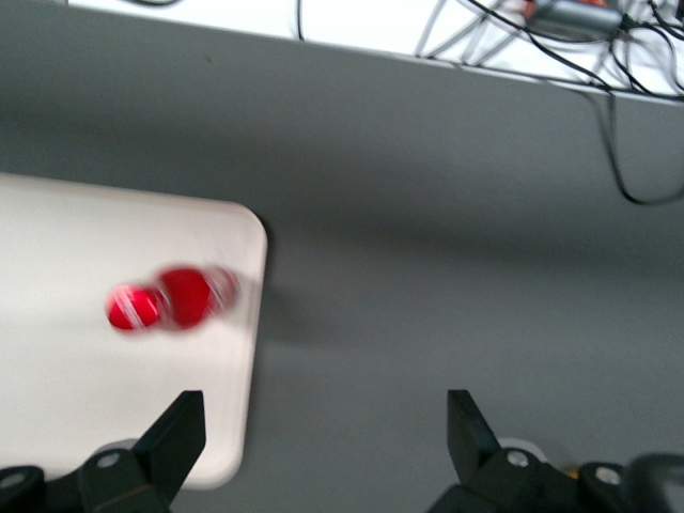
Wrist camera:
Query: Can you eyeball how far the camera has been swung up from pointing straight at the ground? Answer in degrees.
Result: 5
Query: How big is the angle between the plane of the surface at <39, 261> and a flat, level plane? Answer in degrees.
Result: 0
